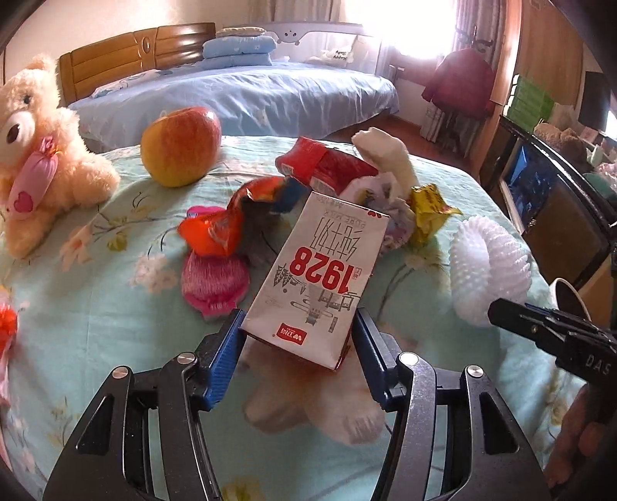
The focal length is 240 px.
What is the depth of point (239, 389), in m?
0.110
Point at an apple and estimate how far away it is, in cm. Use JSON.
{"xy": [181, 145], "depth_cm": 18.6}
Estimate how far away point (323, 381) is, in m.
0.117
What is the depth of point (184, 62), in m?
1.678
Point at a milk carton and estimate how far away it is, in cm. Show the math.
Pixel: (303, 308)
Edges: (276, 259), (361, 293)
Size in pixels = √((361 − 276)² + (293 − 259)²) = 92 px
Real size ≈ 4.4 cm
Distance = focal length × real size / size in pixels = 240 × 4.4 / 92 = 11.5 cm
